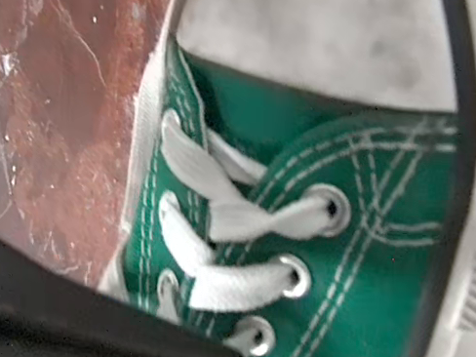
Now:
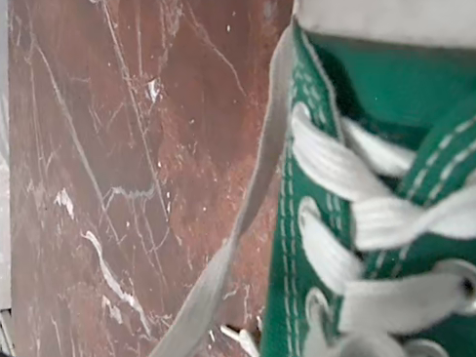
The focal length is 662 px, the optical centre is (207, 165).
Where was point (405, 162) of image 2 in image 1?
[257, 173]
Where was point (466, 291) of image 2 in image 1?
[293, 279]
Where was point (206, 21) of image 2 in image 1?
[71, 8]
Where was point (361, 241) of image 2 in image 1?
[214, 233]
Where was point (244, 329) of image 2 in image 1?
hidden
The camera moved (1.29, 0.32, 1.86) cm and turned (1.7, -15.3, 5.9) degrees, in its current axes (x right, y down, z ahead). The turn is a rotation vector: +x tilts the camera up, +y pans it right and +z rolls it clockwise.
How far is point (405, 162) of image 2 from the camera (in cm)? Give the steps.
Match in image 1: (257, 173)
Lens distortion: small
Without the rotation = (257, 173) rotated by (-1.7, 15.3, -5.9) degrees = (444, 179)
Parallax in x = 444 - 405 = 39 px
Pixels from centre = 444 - 207 = 237 px
Depth = (focal length × move right - pixels from centre × move ahead) / parallax = (662 × 1.29 - 237 × 1.86) / 39 = (853.98 - 440.82) / 39 = 413.16 / 39 = 10.6 cm
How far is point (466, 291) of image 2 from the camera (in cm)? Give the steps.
Match in image 1: (293, 279)
Lens distortion: small, but non-square pixels can throw off triangulation
Estimated depth ≈ 10.8 cm
